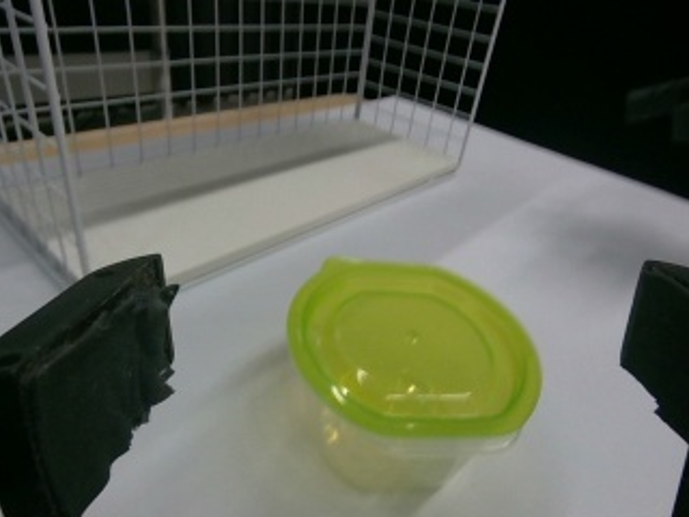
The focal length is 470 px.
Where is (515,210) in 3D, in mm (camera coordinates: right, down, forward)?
(171, -48, 463)

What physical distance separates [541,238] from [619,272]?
0.07 metres

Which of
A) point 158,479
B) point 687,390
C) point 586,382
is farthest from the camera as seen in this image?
point 586,382

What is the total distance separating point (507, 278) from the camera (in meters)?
0.36

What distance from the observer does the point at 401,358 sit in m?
0.19

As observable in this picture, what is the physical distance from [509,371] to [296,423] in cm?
10.3

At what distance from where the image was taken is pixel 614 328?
12.68 inches

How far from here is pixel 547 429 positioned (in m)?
0.24

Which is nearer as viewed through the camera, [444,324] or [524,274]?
[444,324]

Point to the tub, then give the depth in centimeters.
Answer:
(416,373), 18.3 centimeters

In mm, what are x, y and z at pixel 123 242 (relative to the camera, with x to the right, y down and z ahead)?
(-142, -10, 303)

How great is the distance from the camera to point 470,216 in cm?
43.7

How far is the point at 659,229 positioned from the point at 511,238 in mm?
188

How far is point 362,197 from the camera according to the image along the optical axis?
40.9cm

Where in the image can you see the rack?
(207,119)

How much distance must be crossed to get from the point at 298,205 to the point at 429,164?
184 mm

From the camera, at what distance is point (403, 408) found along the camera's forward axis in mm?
167

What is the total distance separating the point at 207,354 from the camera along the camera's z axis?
25.3 centimetres

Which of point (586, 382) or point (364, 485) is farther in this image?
point (586, 382)
